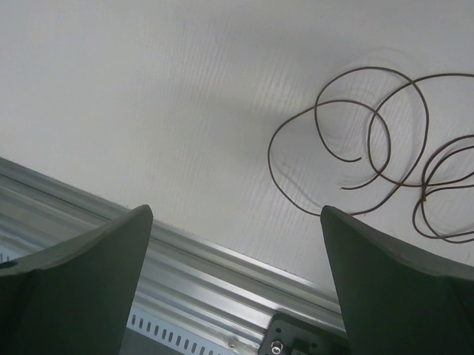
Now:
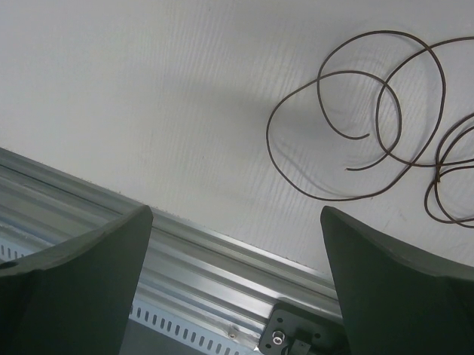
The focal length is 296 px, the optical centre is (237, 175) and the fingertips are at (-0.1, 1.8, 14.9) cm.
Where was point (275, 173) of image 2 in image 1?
[276, 190]
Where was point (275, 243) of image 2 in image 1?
[274, 256]
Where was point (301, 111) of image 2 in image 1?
[300, 134]
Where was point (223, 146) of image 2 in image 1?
[227, 163]
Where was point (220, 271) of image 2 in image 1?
[220, 282]
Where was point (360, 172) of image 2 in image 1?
[354, 191]
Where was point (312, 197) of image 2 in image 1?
[309, 213]
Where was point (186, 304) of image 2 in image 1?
[187, 315]
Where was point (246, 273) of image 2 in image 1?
[245, 284]
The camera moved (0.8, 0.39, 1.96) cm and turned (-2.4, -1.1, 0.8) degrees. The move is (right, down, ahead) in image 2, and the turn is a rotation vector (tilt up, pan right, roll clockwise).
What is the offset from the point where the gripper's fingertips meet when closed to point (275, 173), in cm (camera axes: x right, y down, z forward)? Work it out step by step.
Same point in image 1: (276, 190)
Lens distortion: small
Without the rotation = (276, 190) rotated by (2.4, 1.1, -0.8) degrees = (282, 177)
Shift in x = 282 - 275 = 7 px, too small to triangulate
Estimated depth ≈ 26.5 cm
Right of the camera = (x - centre x) · depth / focal length = (275 - 237) · 26.5 / 296 = 3.4 cm
Down from the camera = (y - centre y) · depth / focal length = (173 - 175) · 26.5 / 296 = -0.2 cm
From the fingertips = (right, down, depth) - fingertips = (3.4, -0.2, 26.5) - (-0.1, 1.8, 14.9) = (3.5, -2.0, 11.6) cm
Between the fingers? no
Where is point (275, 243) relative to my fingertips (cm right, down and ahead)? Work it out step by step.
Same point in image 1: (274, 256)
Lens distortion: small
Without the rotation = (274, 256) rotated by (2.4, 1.1, -0.8) degrees = (280, 242)
Shift in x = 280 - 275 = 5 px, too small to triangulate
Estimated depth ≈ 28.8 cm
Right of the camera = (x - centre x) · depth / focal length = (275 - 237) · 28.8 / 296 = 3.7 cm
Down from the camera = (y - centre y) · depth / focal length = (243 - 175) · 28.8 / 296 = 6.6 cm
From the fingertips = (right, down, depth) - fingertips = (3.7, 6.6, 28.8) - (-0.1, 1.8, 14.9) = (3.8, 4.8, 13.9) cm
Between the fingers? no
